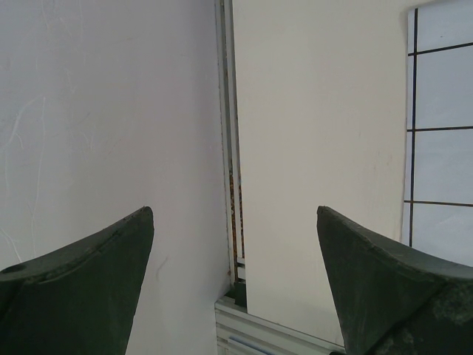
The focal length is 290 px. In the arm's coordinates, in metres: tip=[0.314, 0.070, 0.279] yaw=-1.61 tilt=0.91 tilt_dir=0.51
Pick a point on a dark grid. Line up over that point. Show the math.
Dark grid: at (414, 53)
Where the gripper would land: (352, 167)
Error right in the picture ≈ 0.061 m
Error up in the picture ≈ 0.128 m
Picture right, in the arm's axes = (cos(yaw), sin(yaw)) = (cos(-1.61), sin(-1.61)) = (-0.039, -0.999)
Picture up, in the arm's axes = (-sin(yaw), cos(yaw)) = (0.999, -0.039)
Move = error right · picture right + error up · picture up = 0.061 · (-0.039, -0.999) + 0.128 · (0.999, -0.039) = (0.125, -0.066) m
Target = tip + move = (0.314, 0.070) + (0.125, -0.066) = (0.439, 0.004) m
Length of the move = √(0.125² + (-0.066)²) = 0.141 m
Lined up before the move (within 0.02 m)? 0.141 ≥ 0.02, so no
